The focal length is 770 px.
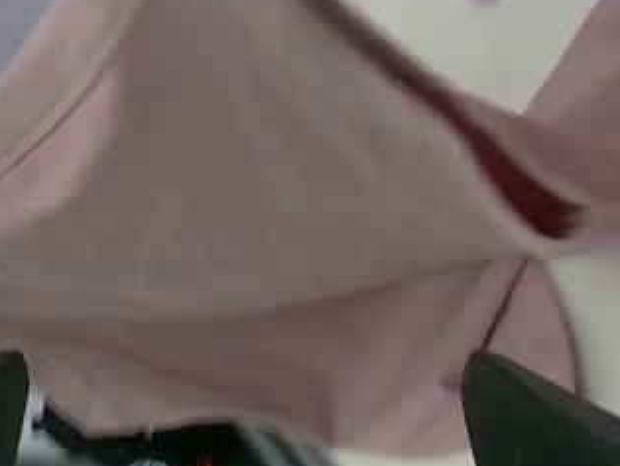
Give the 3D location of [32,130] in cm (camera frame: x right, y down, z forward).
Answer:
(-9.7, -3.6, 26.4)

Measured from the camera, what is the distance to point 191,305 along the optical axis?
1.260 feet

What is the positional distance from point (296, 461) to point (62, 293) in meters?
0.291

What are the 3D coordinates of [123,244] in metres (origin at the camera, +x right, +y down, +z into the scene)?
(-0.079, 0.005, 0.321)

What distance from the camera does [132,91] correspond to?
25.2 centimetres

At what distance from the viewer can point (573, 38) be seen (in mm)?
546

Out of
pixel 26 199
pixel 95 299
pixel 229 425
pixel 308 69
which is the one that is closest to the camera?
pixel 308 69

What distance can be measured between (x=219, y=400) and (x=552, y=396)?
1.171ft

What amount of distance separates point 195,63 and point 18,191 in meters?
0.087

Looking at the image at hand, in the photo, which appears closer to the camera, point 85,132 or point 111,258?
point 85,132

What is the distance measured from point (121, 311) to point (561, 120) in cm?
31.8

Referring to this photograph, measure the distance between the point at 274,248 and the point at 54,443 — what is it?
11.80 inches

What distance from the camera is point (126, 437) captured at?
0.560 m

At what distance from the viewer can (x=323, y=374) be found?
50.1cm

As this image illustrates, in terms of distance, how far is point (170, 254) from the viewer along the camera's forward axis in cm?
33.7

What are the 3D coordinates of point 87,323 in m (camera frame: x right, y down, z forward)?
(-0.111, 0.045, 0.377)

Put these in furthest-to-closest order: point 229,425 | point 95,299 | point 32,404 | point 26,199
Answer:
point 229,425
point 32,404
point 95,299
point 26,199

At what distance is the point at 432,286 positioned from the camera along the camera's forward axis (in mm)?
489

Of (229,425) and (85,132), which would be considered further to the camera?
(229,425)

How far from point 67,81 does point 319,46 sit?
8.2cm

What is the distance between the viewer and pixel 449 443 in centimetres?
48.6

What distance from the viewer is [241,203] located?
322mm

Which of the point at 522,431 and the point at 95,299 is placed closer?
the point at 522,431
